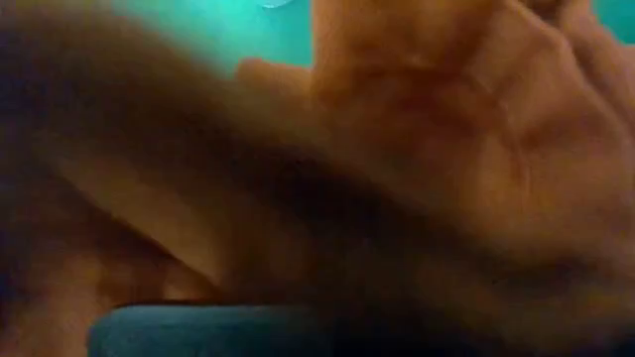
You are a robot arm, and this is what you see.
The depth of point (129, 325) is 3.7cm.
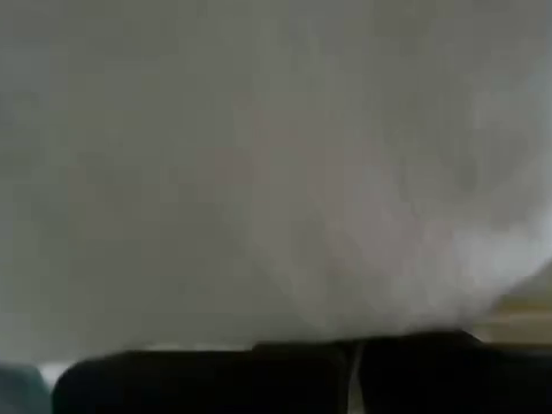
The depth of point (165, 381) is 3.6cm.
